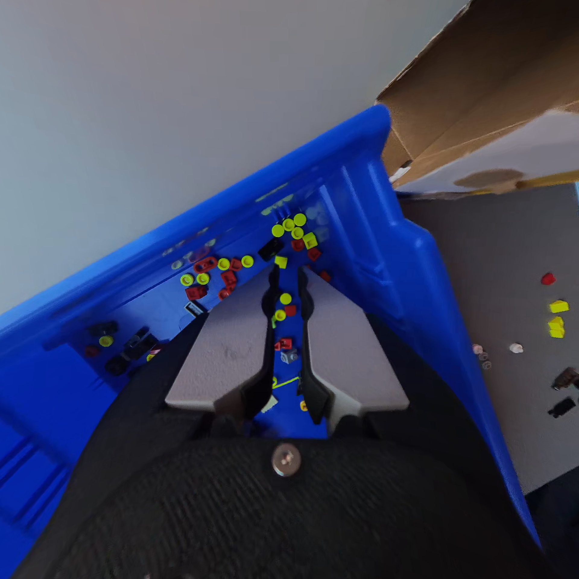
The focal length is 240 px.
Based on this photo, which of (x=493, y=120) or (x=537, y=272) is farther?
(x=537, y=272)

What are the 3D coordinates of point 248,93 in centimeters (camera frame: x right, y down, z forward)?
(-2.3, -11.2, 13.9)

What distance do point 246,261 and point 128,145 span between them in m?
0.094

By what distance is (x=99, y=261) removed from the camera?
6.2cm

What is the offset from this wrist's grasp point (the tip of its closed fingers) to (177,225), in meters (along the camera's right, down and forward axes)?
(-0.027, -0.001, -0.092)

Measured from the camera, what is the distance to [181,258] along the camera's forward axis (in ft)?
0.493

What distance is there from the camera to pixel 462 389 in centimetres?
8.4

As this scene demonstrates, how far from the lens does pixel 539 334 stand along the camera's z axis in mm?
205

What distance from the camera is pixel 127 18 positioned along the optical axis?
0.409ft

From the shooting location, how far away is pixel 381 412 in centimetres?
6.2

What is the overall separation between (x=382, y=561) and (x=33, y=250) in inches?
8.57

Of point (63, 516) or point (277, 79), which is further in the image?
point (277, 79)

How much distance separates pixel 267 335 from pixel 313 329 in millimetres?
17

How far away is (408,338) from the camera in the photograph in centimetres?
10.2

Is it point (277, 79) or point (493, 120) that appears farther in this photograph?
point (277, 79)

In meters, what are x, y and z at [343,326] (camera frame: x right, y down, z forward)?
(0.020, 0.014, 0.088)

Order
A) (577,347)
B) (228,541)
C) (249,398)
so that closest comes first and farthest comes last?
1. (228,541)
2. (249,398)
3. (577,347)

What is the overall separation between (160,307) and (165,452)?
0.133 m

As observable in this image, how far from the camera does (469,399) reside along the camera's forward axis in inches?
3.30

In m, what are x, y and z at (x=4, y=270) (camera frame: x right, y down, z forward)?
(-0.179, -0.012, 0.153)

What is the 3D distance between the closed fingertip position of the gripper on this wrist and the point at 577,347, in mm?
268

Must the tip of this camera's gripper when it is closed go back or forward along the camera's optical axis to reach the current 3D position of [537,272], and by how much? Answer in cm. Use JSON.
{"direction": "forward", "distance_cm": 3.6}

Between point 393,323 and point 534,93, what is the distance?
10.4cm

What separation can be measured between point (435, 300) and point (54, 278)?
0.213 meters

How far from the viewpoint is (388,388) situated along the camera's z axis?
0.222 ft

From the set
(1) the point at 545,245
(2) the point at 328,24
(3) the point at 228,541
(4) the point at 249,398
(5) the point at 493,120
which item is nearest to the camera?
(3) the point at 228,541

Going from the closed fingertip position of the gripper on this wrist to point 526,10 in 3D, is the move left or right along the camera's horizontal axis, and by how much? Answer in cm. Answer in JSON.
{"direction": "right", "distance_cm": 13.0}
